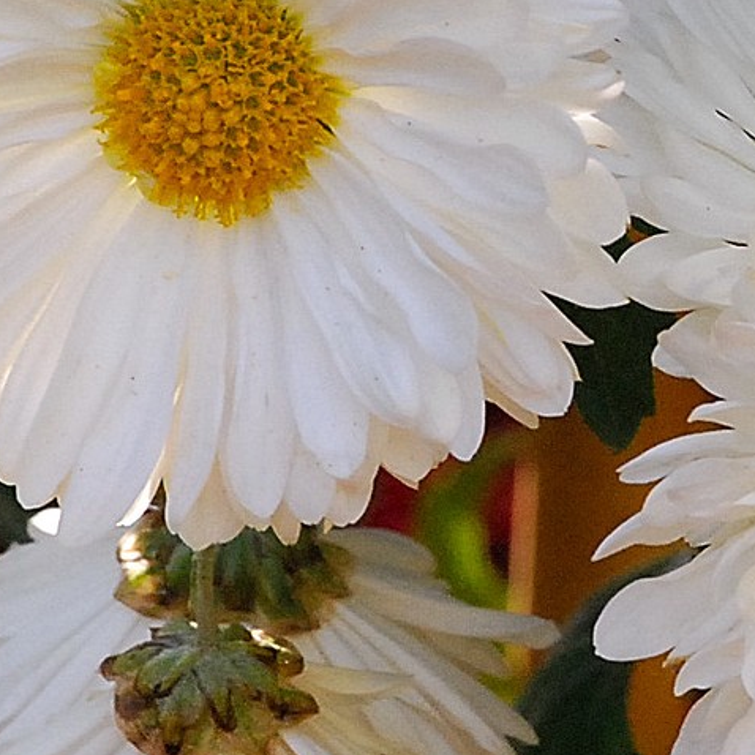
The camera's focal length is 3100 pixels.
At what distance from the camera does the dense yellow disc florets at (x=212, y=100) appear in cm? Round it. 21 cm
